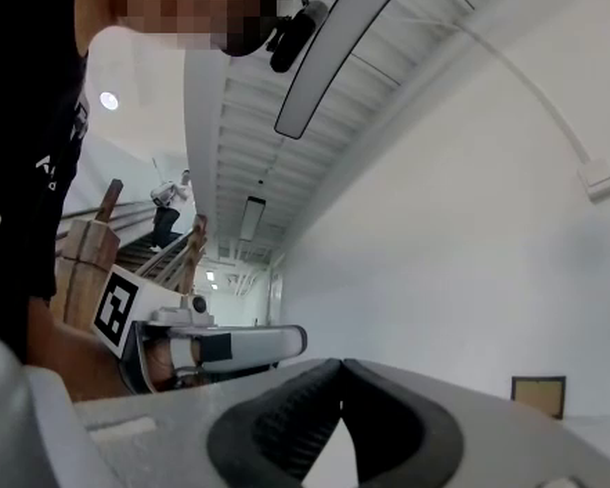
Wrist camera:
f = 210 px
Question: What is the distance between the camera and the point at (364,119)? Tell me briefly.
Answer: Depth: 1.74 metres.

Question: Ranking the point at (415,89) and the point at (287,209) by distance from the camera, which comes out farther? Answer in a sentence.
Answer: The point at (287,209) sits farther back.

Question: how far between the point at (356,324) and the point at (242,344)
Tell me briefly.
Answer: approx 1.23 metres

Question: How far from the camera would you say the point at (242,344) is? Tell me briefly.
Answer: About 0.14 metres.

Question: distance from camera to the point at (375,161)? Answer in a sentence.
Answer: It's about 1.45 metres away.

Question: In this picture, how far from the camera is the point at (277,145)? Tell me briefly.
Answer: 2.21 metres, roughly.

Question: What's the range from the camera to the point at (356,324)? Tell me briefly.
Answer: Close to 1.23 metres.

